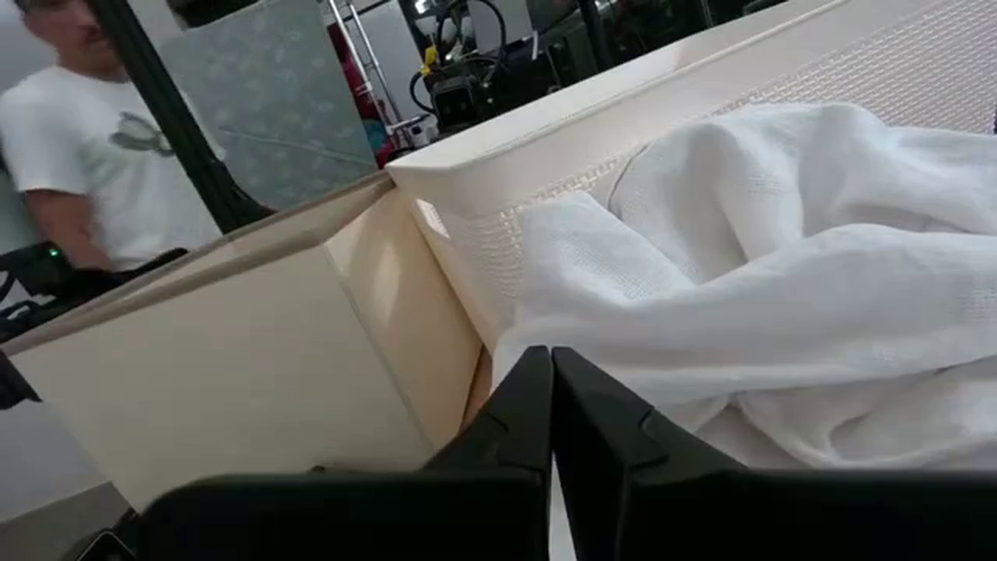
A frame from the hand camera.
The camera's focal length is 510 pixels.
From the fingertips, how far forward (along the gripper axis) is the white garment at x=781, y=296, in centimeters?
4.5 cm.
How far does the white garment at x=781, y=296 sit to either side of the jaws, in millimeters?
Right 73 mm.
